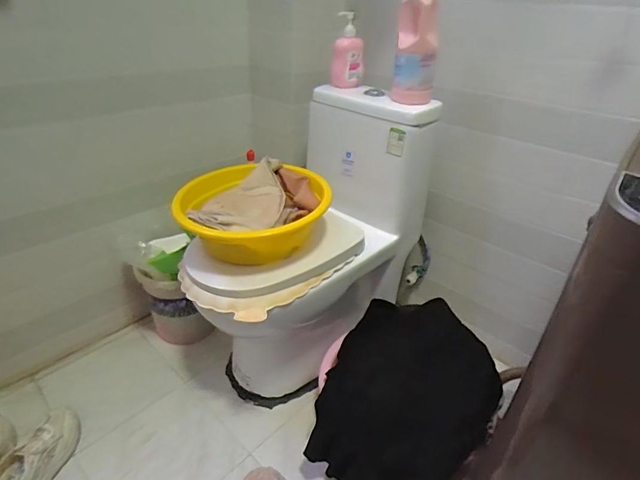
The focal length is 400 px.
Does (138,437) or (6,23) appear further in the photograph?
(138,437)

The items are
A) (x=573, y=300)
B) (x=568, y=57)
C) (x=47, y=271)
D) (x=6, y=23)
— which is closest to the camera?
(x=573, y=300)

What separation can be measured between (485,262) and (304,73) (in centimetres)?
78.4

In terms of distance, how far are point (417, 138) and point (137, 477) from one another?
1025mm

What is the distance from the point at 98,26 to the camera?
1.029m

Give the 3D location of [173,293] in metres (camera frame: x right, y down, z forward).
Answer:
(-0.408, 0.149, 1.116)

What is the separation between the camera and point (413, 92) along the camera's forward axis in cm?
98.0

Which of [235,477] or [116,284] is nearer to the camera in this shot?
[235,477]

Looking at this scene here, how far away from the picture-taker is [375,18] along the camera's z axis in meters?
1.270

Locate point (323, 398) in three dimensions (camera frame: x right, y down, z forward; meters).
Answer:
(0.008, 0.363, 0.918)

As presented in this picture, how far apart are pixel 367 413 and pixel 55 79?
103.5 centimetres

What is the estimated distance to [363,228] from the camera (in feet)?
3.358

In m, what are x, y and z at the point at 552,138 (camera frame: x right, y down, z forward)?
(0.566, -0.247, 0.980)

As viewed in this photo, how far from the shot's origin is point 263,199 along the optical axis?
37.61 inches

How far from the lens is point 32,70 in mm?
821

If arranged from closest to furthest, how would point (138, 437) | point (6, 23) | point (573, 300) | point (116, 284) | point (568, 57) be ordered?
point (573, 300), point (6, 23), point (568, 57), point (138, 437), point (116, 284)

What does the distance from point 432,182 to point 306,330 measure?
1.795 feet

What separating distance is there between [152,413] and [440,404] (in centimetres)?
73.9

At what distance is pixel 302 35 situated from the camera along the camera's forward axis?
45.78 inches

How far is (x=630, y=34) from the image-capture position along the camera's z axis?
80.4cm

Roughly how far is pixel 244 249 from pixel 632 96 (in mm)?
877

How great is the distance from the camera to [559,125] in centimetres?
95.9

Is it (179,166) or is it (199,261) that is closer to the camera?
(199,261)
